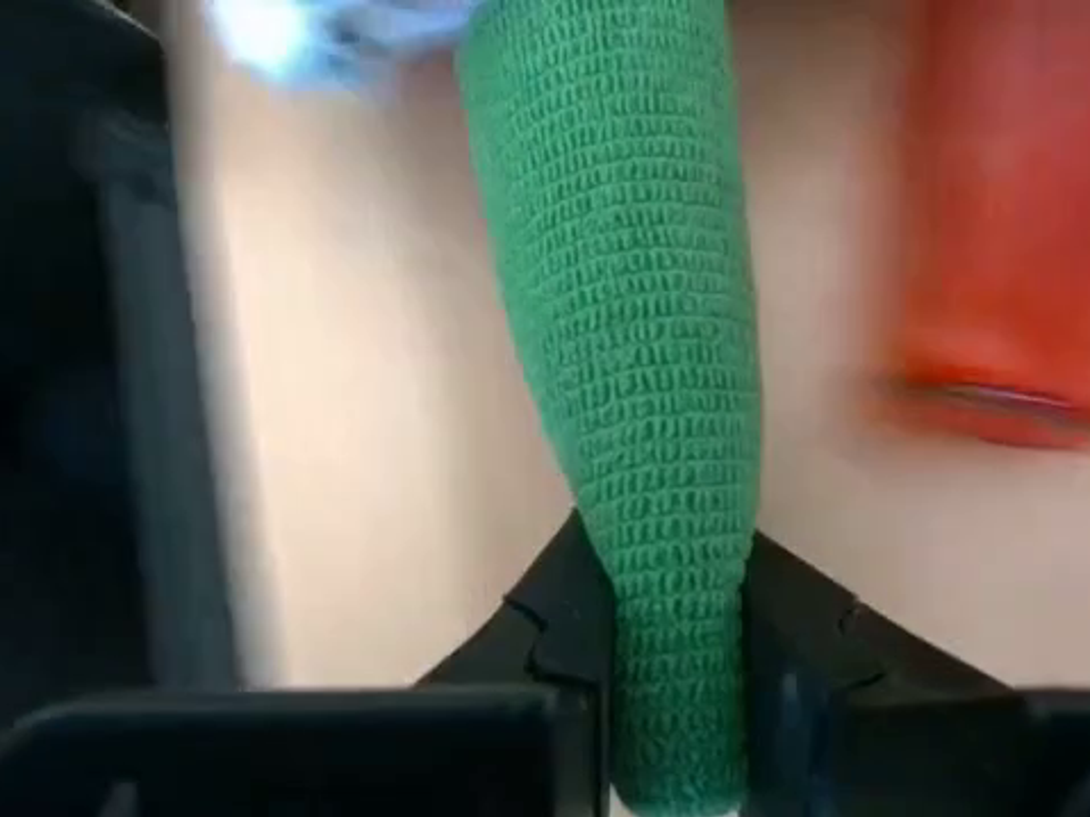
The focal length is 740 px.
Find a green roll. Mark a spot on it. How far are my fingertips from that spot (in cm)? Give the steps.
Where the fingertips would meet: at (652, 537), depth ≈ 10.9 cm
Green roll: at (595, 76), depth ≈ 9.0 cm
Ahead = object depth − fingertip depth = 9.0 − 10.9 = -1.9 cm
Right of the fingertips ≈ -0.9 cm
Down from the fingertips ≈ -6.0 cm
Straight-line distance = √(ahead² + right² + down²) = √((-1.9)² + (-0.9)² + (-6.0)²) = 6.4 cm
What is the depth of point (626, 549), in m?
0.083
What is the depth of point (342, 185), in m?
0.160
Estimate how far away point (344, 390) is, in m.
0.153
